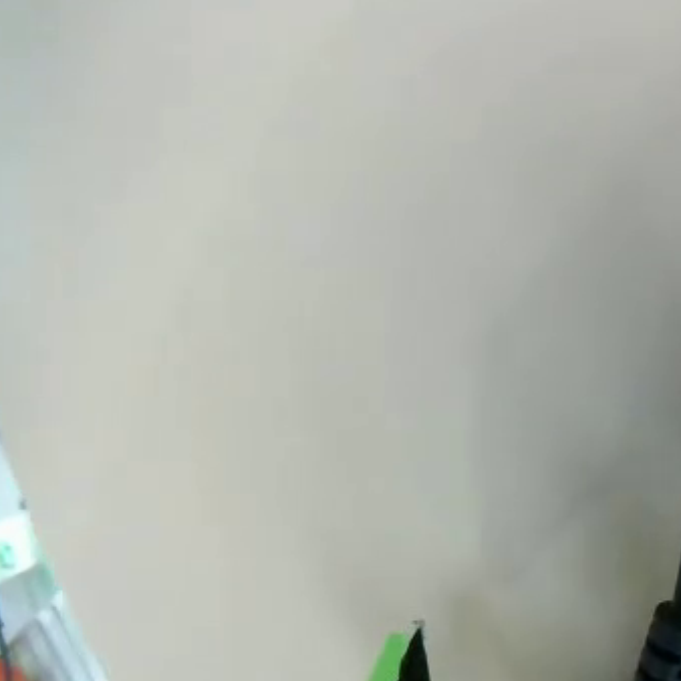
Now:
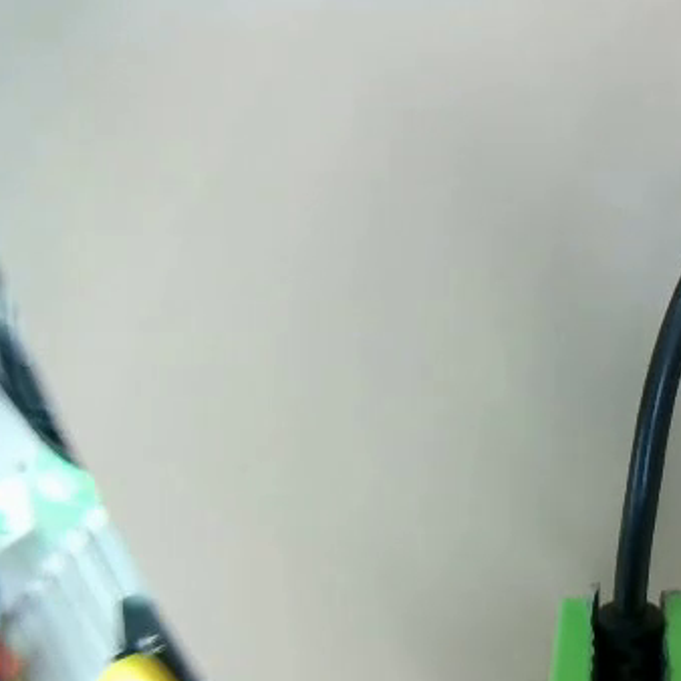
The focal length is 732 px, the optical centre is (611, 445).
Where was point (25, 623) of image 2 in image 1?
[34, 646]
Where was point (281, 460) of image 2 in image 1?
[239, 623]
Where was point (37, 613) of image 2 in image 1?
[45, 639]
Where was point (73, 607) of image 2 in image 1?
[78, 640]
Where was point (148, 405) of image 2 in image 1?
[109, 539]
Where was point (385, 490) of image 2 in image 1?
[343, 673]
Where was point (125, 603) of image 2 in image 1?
hidden
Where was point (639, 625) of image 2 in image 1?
on the gripper
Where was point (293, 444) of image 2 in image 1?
[250, 610]
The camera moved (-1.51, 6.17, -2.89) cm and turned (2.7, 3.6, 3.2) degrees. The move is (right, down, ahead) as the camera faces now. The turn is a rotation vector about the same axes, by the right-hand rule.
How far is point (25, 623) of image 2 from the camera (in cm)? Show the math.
In image 1: (34, 646)
Lens distortion: too large to triangulate
Depth by eye ≈ 39.4 cm
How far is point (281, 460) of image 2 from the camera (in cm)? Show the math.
In image 1: (239, 623)
Lens distortion: too large to triangulate
Depth by eye ≈ 20.7 cm
